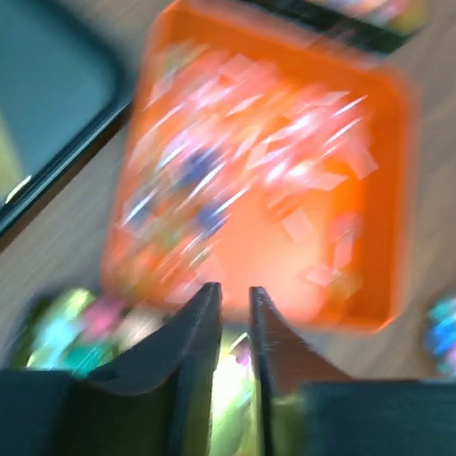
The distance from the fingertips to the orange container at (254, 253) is 15 centimeters.
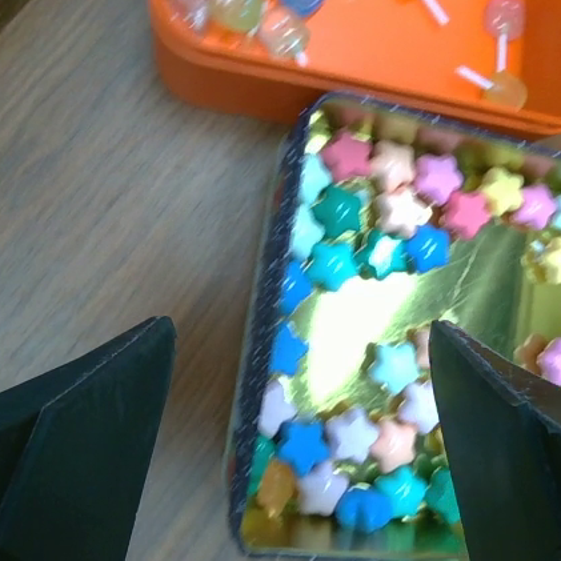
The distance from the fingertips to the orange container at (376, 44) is 16 centimeters.
